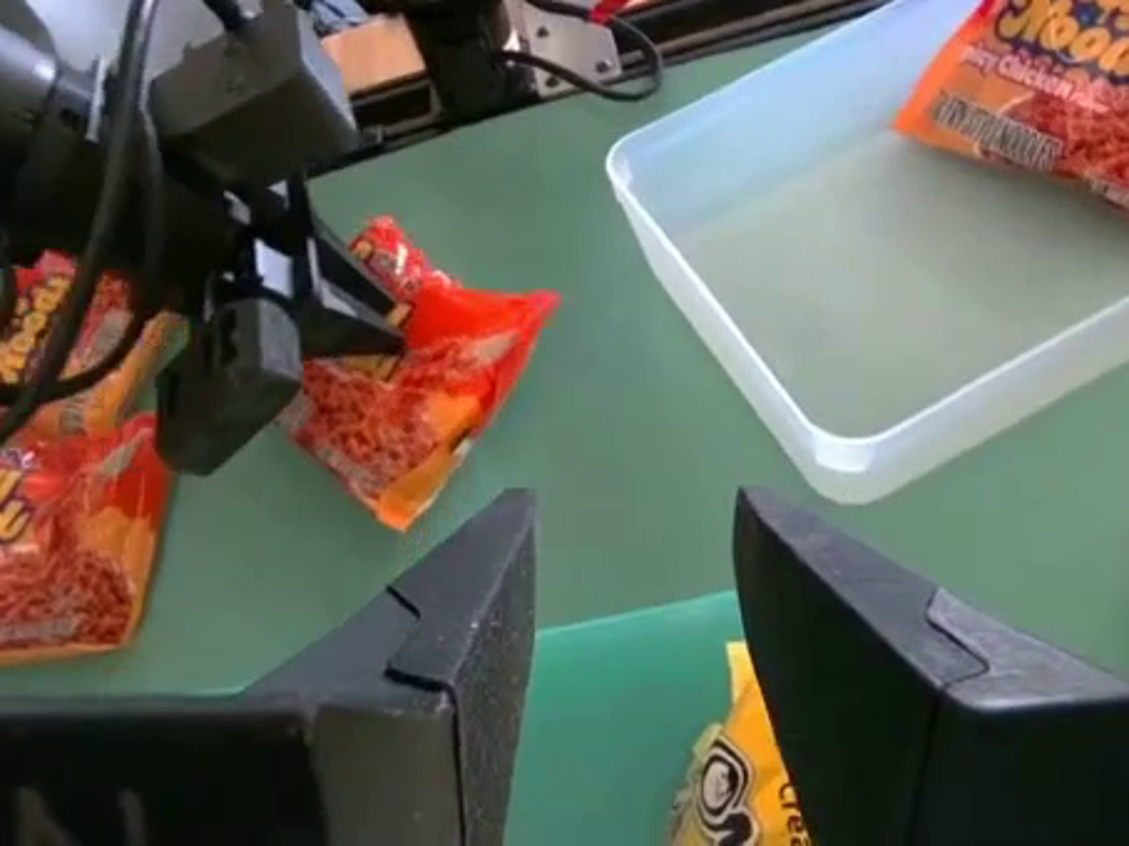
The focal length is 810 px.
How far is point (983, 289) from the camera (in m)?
0.356
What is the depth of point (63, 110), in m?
0.233
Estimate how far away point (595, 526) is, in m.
0.343
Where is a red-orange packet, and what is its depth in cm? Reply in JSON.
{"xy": [386, 414], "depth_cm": 34.8}
